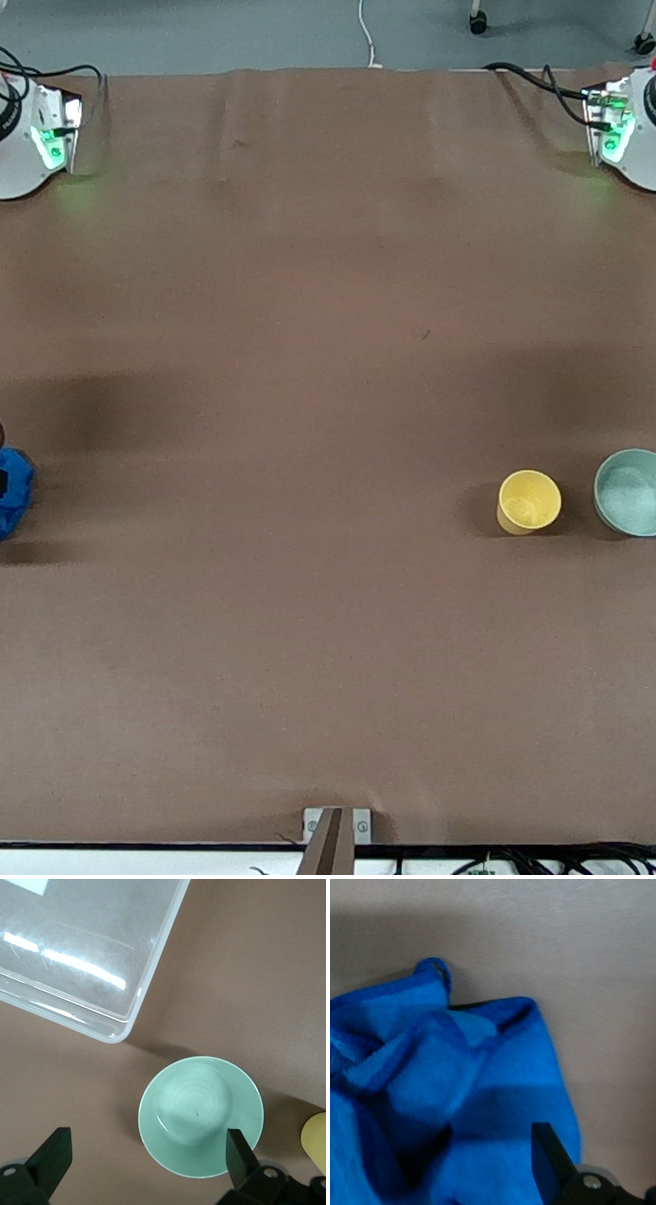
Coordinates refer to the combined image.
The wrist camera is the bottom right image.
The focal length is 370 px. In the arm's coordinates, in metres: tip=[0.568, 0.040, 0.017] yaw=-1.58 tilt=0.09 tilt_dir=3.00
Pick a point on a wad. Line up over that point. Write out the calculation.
Wad: pixel (428, 1090)
Where the gripper would land: (425, 1130)
Gap right in the image ≈ 0.003 m
Gap up in the image ≈ 0.025 m
Image right, in the arm's axes = (cos(yaw), sin(yaw)) = (cos(-1.58), sin(-1.58)) = (-0.009, -1.000)
Image up, in the arm's axes = (-sin(yaw), cos(yaw)) = (1.000, -0.009)
Move = gap right · image right + gap up · image up = 0.003 · (-0.009, -1.000) + 0.025 · (1.000, -0.009) = (0.025, -0.003) m
Goal = tip + move = (0.568, 0.040) + (0.025, -0.003) = (0.593, 0.037) m
Length of the move = √(0.025² + (-0.003)²) = 0.025 m
Lined up before the move (within 0.02 m)? 0.025 ≥ 0.02, so no
